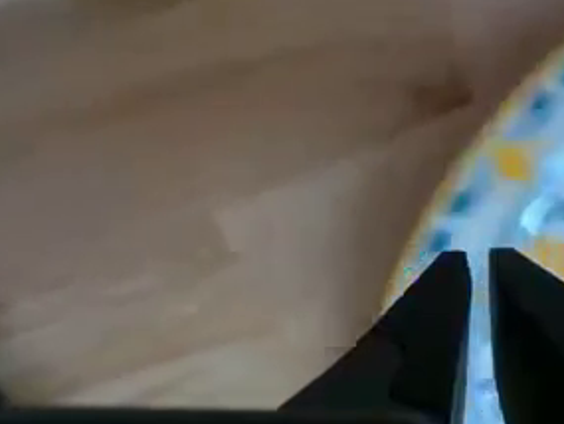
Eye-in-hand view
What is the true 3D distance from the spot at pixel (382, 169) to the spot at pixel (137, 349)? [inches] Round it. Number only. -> 3
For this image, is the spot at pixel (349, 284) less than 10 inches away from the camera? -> yes
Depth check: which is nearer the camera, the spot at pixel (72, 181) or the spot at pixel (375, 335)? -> spot at pixel (375, 335)
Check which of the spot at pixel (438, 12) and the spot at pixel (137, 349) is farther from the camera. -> spot at pixel (137, 349)
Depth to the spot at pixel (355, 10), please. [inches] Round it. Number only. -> 5
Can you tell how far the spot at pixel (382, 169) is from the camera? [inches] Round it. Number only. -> 6
